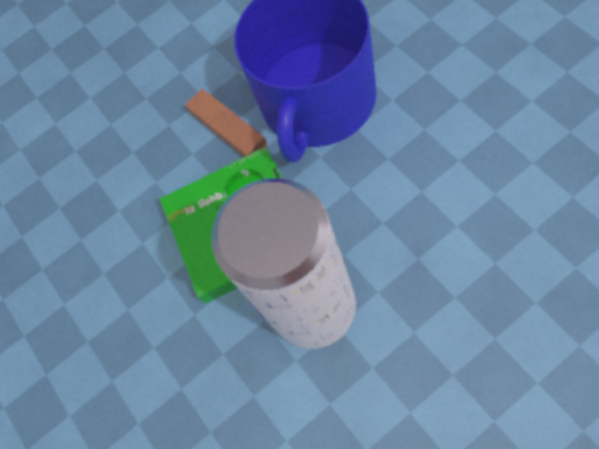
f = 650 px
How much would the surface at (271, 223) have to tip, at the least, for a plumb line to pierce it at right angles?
0 deg.
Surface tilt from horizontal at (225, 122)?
0 deg.
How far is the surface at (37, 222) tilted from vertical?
90 deg.
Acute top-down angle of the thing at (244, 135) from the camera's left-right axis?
44 deg.
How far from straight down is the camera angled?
24 deg.
